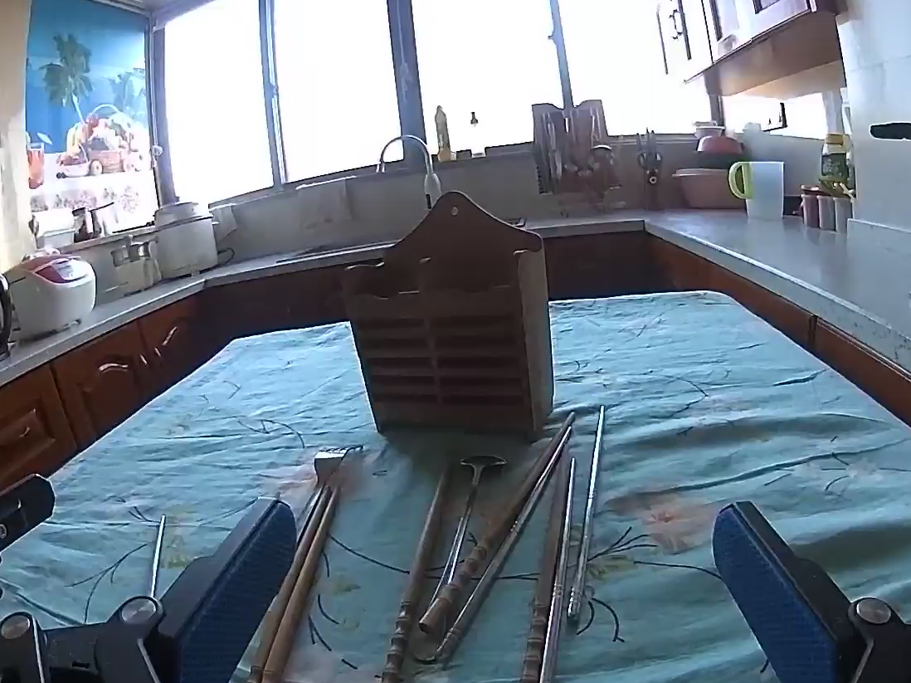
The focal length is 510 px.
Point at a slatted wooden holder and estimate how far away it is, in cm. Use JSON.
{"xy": [450, 319], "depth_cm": 36.9}
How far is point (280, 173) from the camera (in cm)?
210.2
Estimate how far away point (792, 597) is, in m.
0.07
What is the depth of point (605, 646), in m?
0.19
